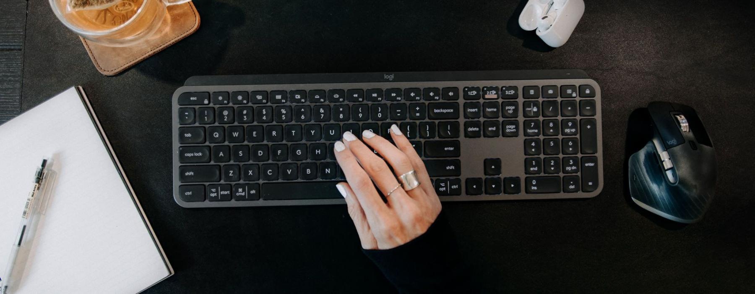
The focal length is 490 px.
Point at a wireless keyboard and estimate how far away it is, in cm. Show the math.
Position in the image: (426, 109)
Opposite edges: (173, 137), (602, 128)
Apparent span = √((602 − 173)² + (137 − 128)²) = 429 px
Physical span ≈ 44.0 cm
Depth = focal length × physical span ÷ apparent span = 490 × 44.0 ÷ 429 = 50.3 cm
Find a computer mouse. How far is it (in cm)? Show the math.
Position in the image: (672, 164)
Opposite edges: (671, 103), (677, 221)
Apparent span = √((677 − 671)² + (221 − 103)²) = 118 px
Physical span ≈ 11.8 cm
Depth = focal length × physical span ÷ apparent span = 490 × 11.8 ÷ 118 = 49.0 cm
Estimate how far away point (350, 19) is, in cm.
53.3
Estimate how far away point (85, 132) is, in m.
0.51
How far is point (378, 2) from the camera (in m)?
0.53
